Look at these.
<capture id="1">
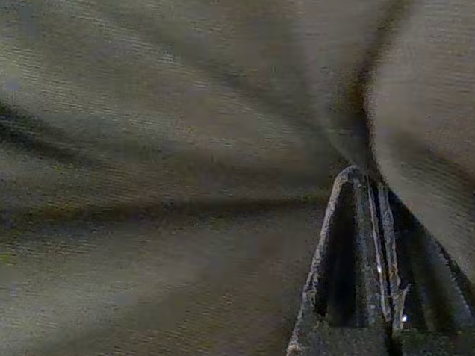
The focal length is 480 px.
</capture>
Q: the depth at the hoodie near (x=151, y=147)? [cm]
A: 12.7
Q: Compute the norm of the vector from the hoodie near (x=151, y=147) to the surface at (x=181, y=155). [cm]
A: 0.8
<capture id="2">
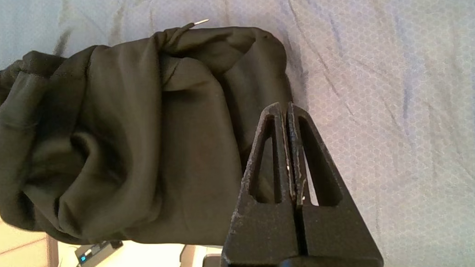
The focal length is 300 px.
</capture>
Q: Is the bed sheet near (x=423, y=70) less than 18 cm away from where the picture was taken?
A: no
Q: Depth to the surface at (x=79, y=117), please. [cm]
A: 41.1
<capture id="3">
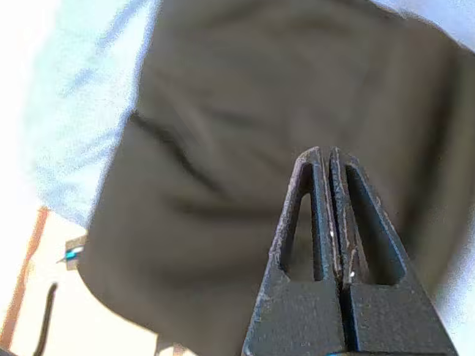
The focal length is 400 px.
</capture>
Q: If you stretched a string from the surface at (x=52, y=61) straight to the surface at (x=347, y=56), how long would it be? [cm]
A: 44.5
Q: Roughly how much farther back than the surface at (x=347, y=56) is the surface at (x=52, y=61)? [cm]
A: 27.3
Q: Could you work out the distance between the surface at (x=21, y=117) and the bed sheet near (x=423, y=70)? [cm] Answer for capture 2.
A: 44.4
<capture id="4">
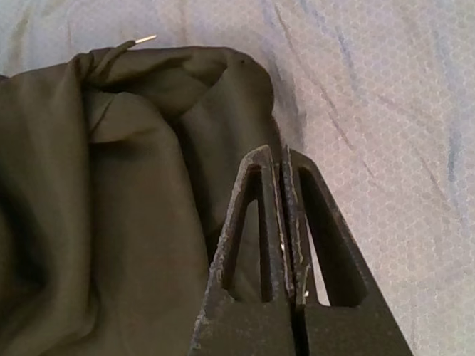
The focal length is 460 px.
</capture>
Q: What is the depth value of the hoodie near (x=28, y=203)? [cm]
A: 39.1
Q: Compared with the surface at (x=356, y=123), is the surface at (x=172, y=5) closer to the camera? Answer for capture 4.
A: no
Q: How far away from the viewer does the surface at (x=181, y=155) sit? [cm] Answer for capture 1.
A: 12.6
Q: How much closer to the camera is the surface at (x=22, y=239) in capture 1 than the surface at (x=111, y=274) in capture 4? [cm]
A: 23.6
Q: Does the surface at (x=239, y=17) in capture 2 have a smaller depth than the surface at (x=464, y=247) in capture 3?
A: no
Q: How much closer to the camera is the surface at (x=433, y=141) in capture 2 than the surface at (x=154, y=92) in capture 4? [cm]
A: 8.3
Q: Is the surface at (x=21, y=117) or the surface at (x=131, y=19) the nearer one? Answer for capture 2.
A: surface at (x=21, y=117)
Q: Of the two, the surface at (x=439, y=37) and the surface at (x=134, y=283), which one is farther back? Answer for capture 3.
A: surface at (x=134, y=283)
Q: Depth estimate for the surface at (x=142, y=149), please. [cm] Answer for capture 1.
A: 12.8
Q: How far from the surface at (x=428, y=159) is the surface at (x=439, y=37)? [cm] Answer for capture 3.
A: 9.4
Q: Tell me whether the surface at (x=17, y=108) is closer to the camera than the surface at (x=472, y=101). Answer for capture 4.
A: no
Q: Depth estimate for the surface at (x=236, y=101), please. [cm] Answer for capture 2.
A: 35.9
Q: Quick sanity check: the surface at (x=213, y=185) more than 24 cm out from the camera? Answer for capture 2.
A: yes
